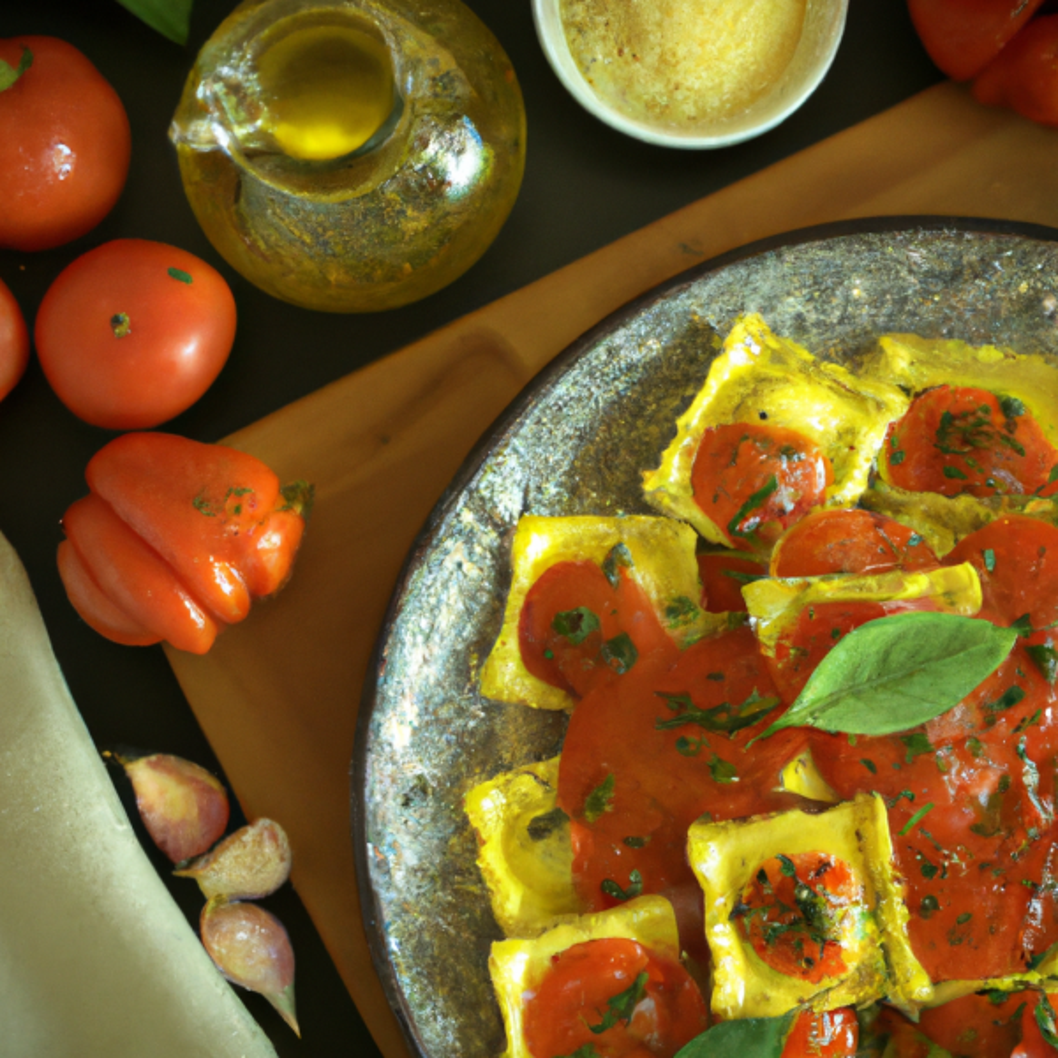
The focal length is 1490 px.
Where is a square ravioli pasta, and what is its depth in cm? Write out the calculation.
Position in the image: (778, 418)
Endpoints: (655, 506), (877, 379)
Apparent span = sqrt((877 - 655)^2 + (506 - 379)^2) = 256 px
Physical span: about 5.0 cm
Distance = focal length * physical span / apparent span = 1490 * 5.0 / 256 = 29.1 cm
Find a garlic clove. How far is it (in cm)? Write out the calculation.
Position in the image: (251, 951)
Endpoints: (210, 900), (300, 1034)
Apparent span = sqrt((300 - 210)^2 + (1034 - 900)^2) = 161 px
Physical span: about 3.4 cm
Distance = focal length * physical span / apparent span = 1490 * 3.4 / 161 = 31.5 cm
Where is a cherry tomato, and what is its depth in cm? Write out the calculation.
Position in the image: (134, 334)
Endpoints: (50, 381), (224, 283)
Apparent span = sqrt((224 - 50)^2 + (381 - 283)^2) = 200 px
Physical span: about 4.1 cm
Distance = focal length * physical span / apparent span = 1490 * 4.1 / 200 = 30.5 cm
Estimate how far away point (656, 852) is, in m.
0.281
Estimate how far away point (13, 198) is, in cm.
30.8
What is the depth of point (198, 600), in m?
0.303
